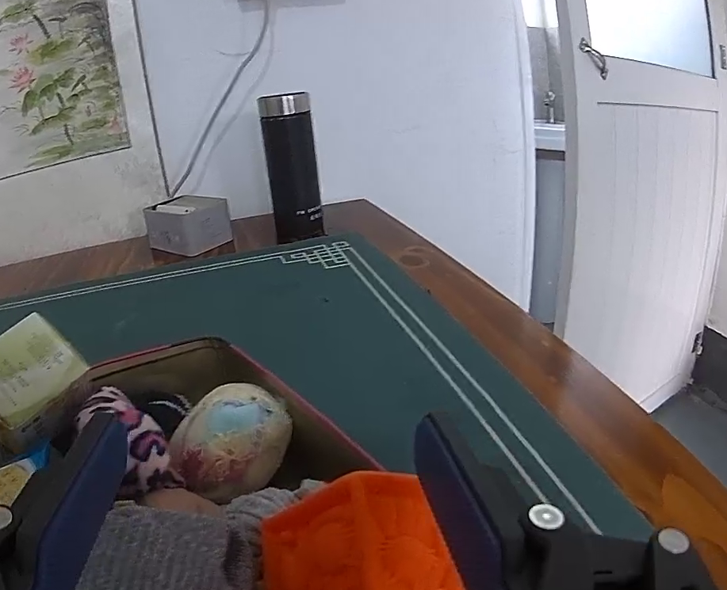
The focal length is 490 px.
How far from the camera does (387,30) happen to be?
0.72 m

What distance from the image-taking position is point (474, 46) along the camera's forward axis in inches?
30.41

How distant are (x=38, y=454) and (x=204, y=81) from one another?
2.109 feet

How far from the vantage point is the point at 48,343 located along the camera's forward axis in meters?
0.20

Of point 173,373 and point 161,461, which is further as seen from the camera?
point 173,373

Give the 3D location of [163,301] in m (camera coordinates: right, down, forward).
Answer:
(-0.207, 0.007, 0.478)

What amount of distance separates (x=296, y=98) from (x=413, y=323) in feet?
1.13

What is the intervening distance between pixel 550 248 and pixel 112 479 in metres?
1.82

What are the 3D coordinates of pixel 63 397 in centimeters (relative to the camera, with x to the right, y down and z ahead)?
(-13.4, 4.8, 18.7)

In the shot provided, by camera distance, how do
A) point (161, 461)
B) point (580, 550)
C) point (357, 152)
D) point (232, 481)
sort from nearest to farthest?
point (580, 550), point (161, 461), point (232, 481), point (357, 152)

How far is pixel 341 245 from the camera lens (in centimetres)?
59.6

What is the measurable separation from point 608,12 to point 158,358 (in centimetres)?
97.2

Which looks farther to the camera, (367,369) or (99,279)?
(99,279)

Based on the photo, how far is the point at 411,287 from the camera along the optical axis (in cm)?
47.4

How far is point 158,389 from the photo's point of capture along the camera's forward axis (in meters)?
0.28

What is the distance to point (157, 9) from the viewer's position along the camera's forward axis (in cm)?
59.5

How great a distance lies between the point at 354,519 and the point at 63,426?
16.3cm

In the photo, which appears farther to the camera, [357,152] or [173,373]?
[357,152]

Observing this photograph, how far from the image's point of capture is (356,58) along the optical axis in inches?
28.51

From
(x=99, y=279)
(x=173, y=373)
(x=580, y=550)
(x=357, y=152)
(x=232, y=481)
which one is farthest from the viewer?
(x=357, y=152)

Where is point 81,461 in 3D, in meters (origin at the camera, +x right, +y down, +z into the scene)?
(-0.055, 0.034, 0.081)

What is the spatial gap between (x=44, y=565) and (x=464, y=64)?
2.900ft

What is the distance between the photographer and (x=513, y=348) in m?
0.37
